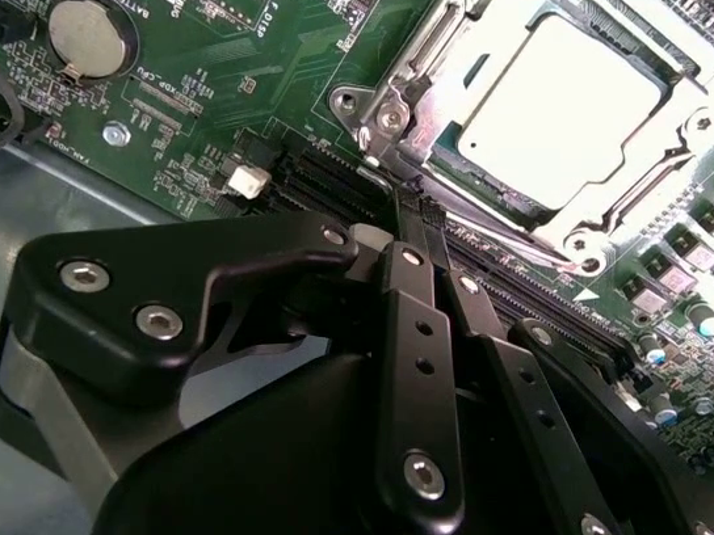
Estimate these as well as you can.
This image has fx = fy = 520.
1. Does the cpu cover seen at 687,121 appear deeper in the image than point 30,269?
Yes.
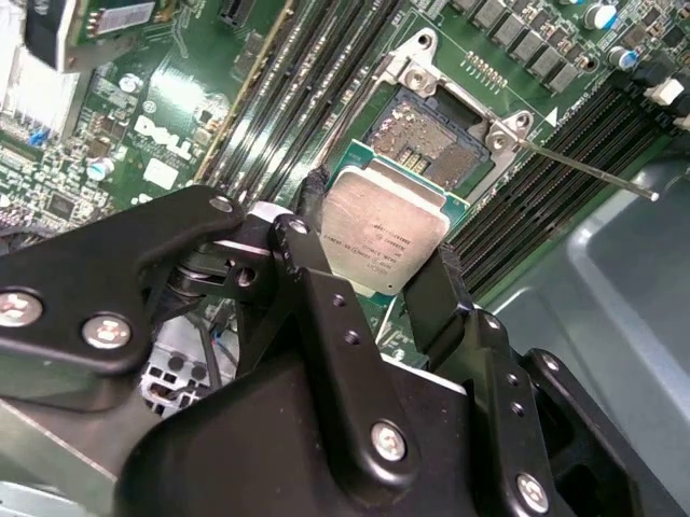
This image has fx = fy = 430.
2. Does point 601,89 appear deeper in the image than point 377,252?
Yes.
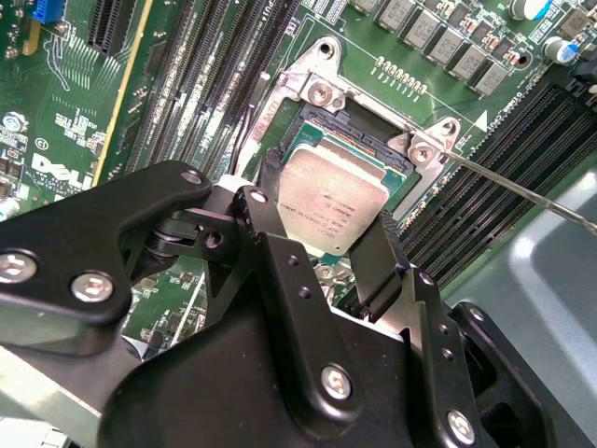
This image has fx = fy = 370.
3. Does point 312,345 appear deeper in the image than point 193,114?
No.
